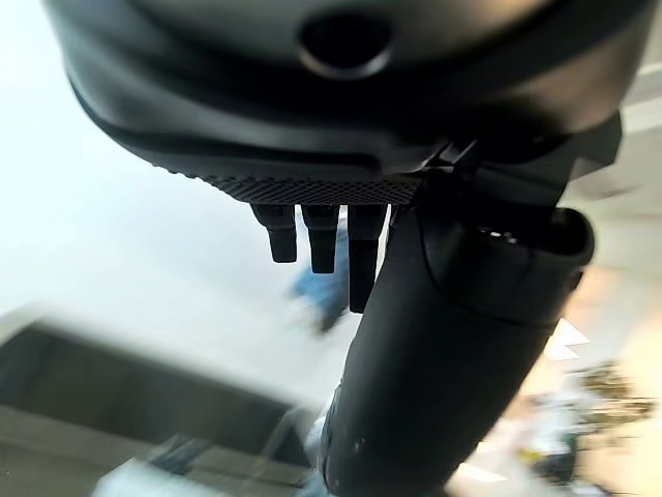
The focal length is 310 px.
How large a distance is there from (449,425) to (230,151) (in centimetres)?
8.3

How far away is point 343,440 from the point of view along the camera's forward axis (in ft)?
0.31

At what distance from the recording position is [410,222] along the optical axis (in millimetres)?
73

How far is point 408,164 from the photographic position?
6.7 cm

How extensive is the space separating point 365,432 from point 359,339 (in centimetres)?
2.5

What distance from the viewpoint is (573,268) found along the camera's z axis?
0.07 m

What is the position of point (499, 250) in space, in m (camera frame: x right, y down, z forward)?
(0.030, -0.002, 0.062)

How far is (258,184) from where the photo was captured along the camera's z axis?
0.270ft

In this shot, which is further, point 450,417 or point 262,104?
point 450,417

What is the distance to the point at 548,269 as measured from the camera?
63 mm

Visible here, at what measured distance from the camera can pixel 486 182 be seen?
2.54 inches

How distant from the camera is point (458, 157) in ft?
0.21

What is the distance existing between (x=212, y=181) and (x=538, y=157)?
7.4cm

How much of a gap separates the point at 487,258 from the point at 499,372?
0.03 m

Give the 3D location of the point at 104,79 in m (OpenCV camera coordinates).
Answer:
(-0.039, -0.029, 0.050)

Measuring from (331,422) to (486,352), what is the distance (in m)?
0.06

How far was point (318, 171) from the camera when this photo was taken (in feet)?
0.23

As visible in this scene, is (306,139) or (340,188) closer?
(306,139)

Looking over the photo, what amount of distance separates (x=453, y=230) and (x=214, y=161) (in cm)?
5.2

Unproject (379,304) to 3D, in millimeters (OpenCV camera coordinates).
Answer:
(9, 12, 84)

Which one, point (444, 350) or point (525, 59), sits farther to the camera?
point (444, 350)
